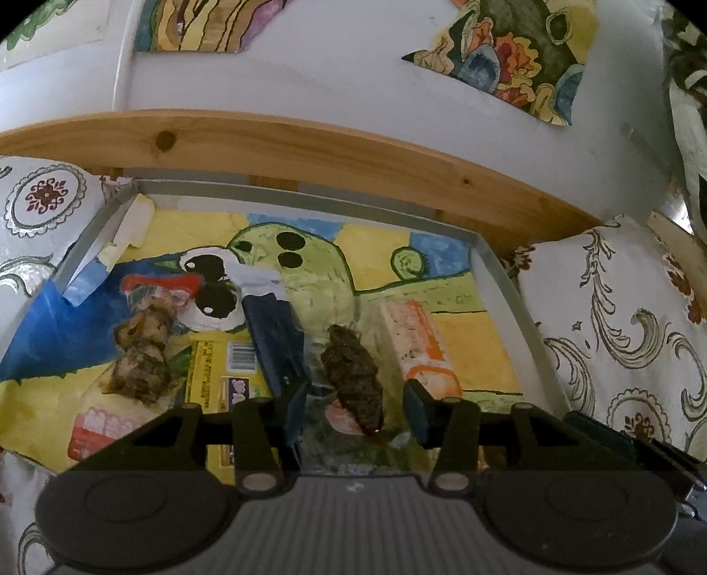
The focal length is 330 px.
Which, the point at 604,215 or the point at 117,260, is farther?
the point at 604,215

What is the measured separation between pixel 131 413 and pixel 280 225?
202mm

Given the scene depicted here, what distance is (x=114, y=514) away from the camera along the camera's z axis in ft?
0.129

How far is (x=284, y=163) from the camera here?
0.262 m

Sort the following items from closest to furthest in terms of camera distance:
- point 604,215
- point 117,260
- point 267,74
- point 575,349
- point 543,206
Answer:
point 117,260 → point 575,349 → point 267,74 → point 543,206 → point 604,215

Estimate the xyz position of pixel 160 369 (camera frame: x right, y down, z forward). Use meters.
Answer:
(-0.106, 0.034, 0.152)

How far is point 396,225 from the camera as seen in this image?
31.0cm

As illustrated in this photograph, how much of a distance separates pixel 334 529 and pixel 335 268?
0.768 feet

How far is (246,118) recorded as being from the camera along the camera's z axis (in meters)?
0.233

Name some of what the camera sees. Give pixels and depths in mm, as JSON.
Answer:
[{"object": "brown lumpy snack packet", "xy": [137, 354], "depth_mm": 147}, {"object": "orange-and-white packet", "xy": [420, 341], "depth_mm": 198}, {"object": "dark blue packet", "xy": [274, 345], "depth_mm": 187}, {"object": "yellow packet", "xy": [221, 363], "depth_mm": 174}, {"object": "grey-rimmed tray", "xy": [499, 274], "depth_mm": 285}, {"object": "wooden ledge", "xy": [309, 146], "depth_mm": 256}]

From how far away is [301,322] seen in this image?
223 mm

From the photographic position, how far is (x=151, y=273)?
21.3 cm

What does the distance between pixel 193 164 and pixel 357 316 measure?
7.76 inches

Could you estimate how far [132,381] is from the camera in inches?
5.46

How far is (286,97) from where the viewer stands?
279 mm

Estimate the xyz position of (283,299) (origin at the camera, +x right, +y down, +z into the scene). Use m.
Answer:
(-0.051, -0.005, 0.224)

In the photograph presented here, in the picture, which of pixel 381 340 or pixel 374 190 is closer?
pixel 381 340

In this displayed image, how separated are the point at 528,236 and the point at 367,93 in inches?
9.26
